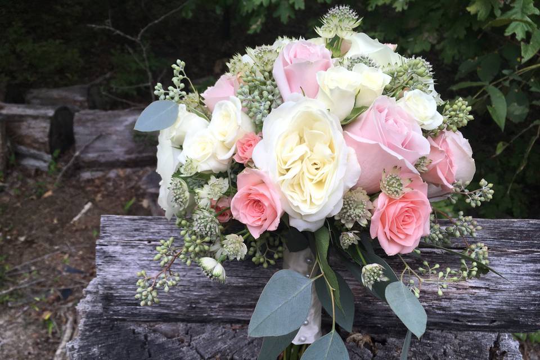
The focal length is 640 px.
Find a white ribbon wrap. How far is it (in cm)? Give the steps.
Position in the image: (315, 309)
Edges: (298, 252), (312, 342)
Apparent size = √((312 − 298)² + (342 − 252)²) = 91 px
Physical size ≈ 8.4 cm
Depth = focal length × physical size / apparent size = 640 × 8.4 / 91 = 59.1 cm
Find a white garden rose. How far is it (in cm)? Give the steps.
Position in the image: (306, 161)
Edges: (293, 97), (322, 224)
Apparent size = √((322 − 293)² + (224 − 97)²) = 130 px
Physical size ≈ 9.6 cm
Depth = focal length × physical size / apparent size = 640 × 9.6 / 130 = 47.3 cm
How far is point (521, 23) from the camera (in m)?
0.725
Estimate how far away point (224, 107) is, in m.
0.509
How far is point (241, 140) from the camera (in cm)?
49.4
